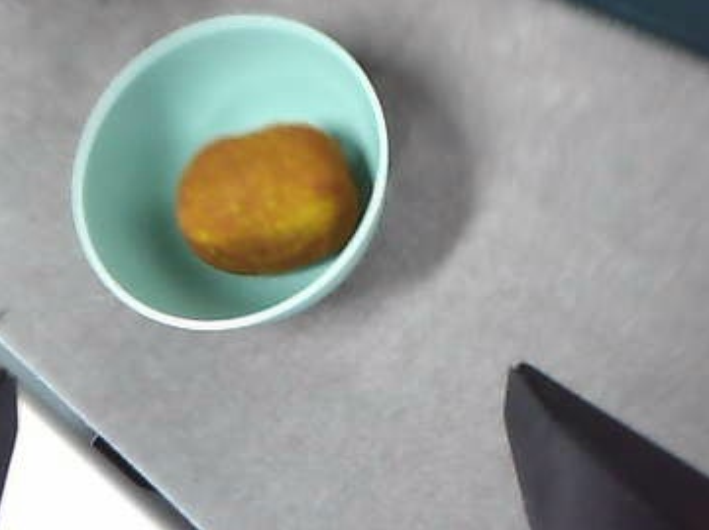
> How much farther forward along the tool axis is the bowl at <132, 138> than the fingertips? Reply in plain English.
The approach depth from the fingertips to the bowl at <132, 138> is about 23.1 centimetres.
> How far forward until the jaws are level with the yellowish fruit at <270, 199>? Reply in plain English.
Projected onto the approach axis, the distance from the fingertips to the yellowish fruit at <270, 199> comes to 19.1 centimetres.
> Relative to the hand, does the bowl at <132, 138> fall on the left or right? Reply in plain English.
To reach the bowl at <132, 138>, the hand has to go left.
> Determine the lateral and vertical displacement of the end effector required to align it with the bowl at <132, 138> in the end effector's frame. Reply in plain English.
To line the gripper up with the bowl at <132, 138> in its own frame, it should move 5.2 centimetres to the left and 3.8 centimetres down.
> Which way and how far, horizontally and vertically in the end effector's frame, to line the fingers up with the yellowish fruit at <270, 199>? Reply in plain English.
To center the yellowish fruit at <270, 199> on the tool axis, the gripper moves 0.3 centimetres to the right and 4.8 centimetres down.
